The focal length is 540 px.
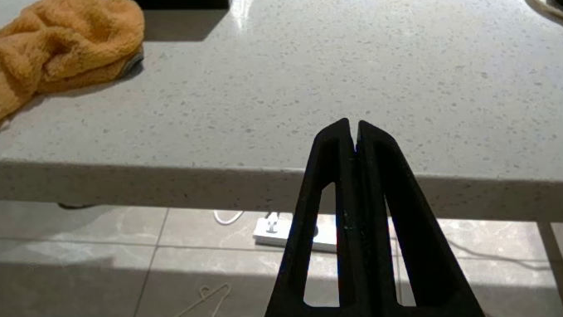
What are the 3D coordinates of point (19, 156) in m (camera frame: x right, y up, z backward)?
(-0.168, 0.002, -0.354)

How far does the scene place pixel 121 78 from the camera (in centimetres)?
41.8

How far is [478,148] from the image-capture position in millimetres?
348

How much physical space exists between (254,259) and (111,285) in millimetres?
357

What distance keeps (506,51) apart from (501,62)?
0.020 meters

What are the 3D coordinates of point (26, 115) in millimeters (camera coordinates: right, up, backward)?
(-178, 31, -386)

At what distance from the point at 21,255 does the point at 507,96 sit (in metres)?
1.372

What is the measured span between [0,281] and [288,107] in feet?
4.148

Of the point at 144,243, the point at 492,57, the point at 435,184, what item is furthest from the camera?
the point at 144,243

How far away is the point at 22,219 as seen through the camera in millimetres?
1522

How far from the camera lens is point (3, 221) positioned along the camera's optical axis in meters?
1.516

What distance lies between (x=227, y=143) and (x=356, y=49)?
153 millimetres

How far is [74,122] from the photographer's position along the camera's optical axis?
37.8 cm

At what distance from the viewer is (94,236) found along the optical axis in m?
1.462

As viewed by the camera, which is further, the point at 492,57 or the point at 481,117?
the point at 492,57

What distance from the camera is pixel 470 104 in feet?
1.263

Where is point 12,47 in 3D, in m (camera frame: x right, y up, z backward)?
(-0.188, 0.078, -0.386)

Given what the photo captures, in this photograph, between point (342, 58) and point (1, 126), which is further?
point (342, 58)

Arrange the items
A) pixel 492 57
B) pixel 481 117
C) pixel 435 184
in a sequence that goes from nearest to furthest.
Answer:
1. pixel 435 184
2. pixel 481 117
3. pixel 492 57

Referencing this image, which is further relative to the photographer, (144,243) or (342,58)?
(144,243)

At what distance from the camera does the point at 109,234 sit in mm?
1464

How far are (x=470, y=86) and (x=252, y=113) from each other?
0.166 m

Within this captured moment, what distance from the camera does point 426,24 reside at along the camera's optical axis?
47.1 cm
